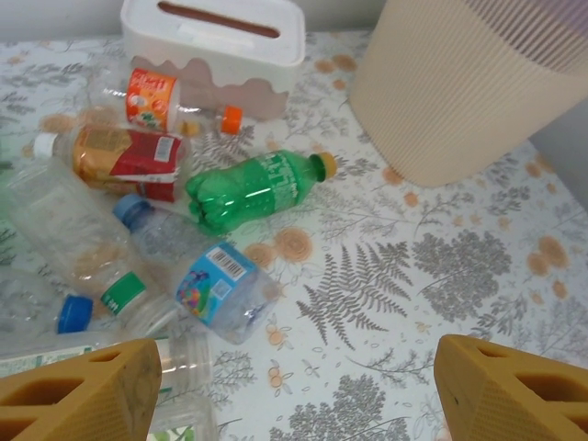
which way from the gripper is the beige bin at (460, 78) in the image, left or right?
right
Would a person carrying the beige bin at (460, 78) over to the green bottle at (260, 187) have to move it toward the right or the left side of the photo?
left
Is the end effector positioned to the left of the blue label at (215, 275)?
no
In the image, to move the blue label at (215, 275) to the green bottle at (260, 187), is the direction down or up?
up
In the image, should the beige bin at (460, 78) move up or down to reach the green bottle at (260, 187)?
down
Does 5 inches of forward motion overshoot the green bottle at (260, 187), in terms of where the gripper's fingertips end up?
no
